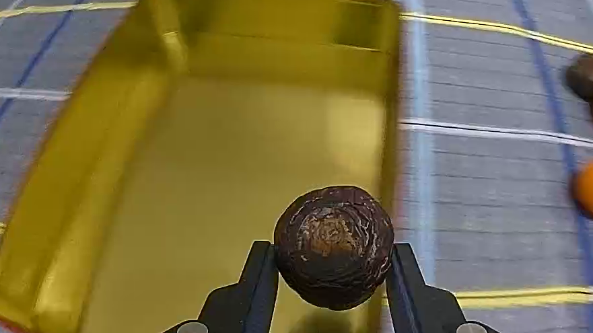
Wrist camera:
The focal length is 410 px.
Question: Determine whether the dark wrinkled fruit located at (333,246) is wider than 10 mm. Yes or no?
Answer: Yes.

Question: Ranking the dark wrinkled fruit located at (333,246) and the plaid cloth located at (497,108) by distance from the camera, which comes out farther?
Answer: plaid cloth

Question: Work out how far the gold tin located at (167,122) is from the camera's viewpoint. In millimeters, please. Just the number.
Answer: 243

